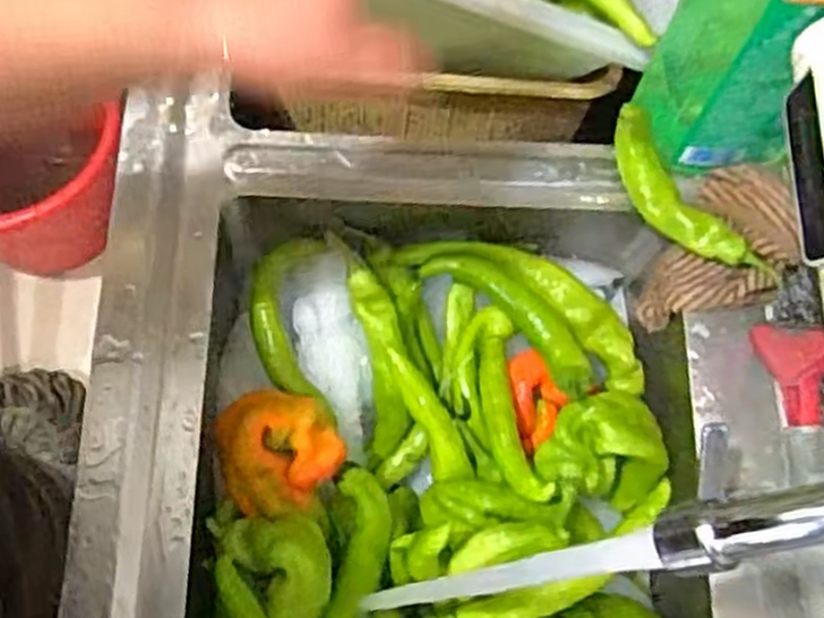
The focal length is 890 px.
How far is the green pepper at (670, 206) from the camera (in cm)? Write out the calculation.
Opposite edges: (626, 102), (770, 274)
Actual size ≈ 14.4 cm
Size in pixels = √((770 − 626)² + (274 − 102)²) = 224 px
Depth = focal length × actual size / size in pixels = 890 × 14.4 / 224 = 57.2 cm
